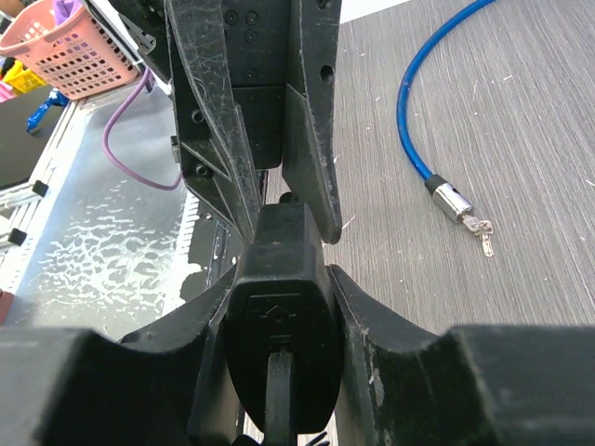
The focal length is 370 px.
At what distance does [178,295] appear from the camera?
1.602ft

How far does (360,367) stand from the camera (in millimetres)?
74

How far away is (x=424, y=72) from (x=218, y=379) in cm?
54.7

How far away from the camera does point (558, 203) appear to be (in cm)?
36.5

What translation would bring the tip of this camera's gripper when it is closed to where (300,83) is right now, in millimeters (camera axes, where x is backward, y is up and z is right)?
(-25, 87, 6)

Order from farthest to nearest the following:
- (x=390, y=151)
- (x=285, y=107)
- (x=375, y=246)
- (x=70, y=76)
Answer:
(x=70, y=76), (x=390, y=151), (x=375, y=246), (x=285, y=107)

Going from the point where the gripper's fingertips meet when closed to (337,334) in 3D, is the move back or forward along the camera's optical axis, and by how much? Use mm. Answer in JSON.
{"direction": "back", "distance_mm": 58}

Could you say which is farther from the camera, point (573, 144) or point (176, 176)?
point (176, 176)

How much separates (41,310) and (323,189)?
603mm

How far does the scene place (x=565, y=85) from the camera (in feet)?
1.40

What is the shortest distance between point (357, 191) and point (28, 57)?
804mm

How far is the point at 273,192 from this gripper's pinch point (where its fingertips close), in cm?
37.7

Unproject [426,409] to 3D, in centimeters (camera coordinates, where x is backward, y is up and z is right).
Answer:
(-4.8, -2.4, 1.8)

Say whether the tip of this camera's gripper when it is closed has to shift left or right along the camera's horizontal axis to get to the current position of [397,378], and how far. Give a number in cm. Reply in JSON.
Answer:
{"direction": "right", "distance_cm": 1.7}

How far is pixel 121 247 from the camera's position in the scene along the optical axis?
1.900 ft

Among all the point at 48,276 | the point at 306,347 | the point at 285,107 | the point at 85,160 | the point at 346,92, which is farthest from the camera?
the point at 85,160

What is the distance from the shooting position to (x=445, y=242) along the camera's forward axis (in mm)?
390

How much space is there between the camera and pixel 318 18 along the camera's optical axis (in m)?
0.17

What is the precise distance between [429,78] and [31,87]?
3405 mm

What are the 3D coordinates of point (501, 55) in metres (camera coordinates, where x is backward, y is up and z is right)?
(-0.485, 0.231, 0.281)

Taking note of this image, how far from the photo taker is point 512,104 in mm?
441

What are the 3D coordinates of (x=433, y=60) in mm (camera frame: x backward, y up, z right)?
(-526, 242, 205)

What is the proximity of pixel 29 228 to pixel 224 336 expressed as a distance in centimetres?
79.4

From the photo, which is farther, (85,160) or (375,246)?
(85,160)

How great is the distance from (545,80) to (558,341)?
0.53 metres

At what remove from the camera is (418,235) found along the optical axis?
0.41 metres

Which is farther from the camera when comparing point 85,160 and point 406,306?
point 85,160
